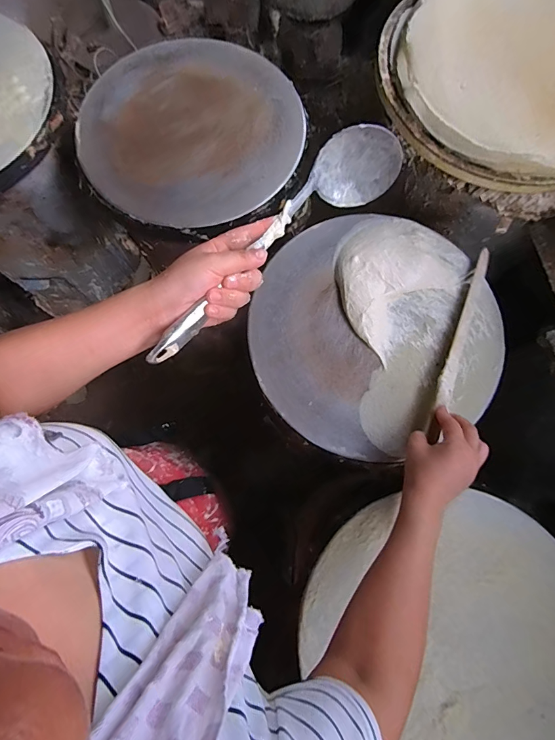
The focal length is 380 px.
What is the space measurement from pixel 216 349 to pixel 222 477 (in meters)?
0.476

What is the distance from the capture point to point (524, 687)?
449 mm

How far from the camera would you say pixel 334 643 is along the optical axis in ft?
1.174

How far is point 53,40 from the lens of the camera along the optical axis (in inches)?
67.69

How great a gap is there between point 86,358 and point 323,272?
1.160 ft

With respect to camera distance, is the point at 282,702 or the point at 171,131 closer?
the point at 282,702

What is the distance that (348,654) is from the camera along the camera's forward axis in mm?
339

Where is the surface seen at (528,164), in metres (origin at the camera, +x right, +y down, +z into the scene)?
(0.330, -0.271, 0.505)

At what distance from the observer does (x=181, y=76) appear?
64.8 cm

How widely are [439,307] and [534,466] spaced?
0.348 m

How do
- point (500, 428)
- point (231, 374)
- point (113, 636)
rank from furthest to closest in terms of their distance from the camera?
point (231, 374)
point (500, 428)
point (113, 636)

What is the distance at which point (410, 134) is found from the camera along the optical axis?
54.9 cm

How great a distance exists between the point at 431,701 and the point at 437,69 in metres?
0.815

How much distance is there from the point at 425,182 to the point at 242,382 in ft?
3.147

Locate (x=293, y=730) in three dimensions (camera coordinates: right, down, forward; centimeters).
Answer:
(1.0, 22.6, 24.0)

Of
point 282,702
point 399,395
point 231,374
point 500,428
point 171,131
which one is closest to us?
point 282,702

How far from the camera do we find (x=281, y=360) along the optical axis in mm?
545

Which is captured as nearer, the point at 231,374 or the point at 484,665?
the point at 484,665

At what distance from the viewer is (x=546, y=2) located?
567 millimetres

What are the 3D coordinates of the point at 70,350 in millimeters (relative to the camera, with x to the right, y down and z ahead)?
(-187, -17, 346)

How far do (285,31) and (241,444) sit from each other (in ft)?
4.798

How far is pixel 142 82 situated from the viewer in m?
0.647

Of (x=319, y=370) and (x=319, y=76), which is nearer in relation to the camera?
(x=319, y=370)
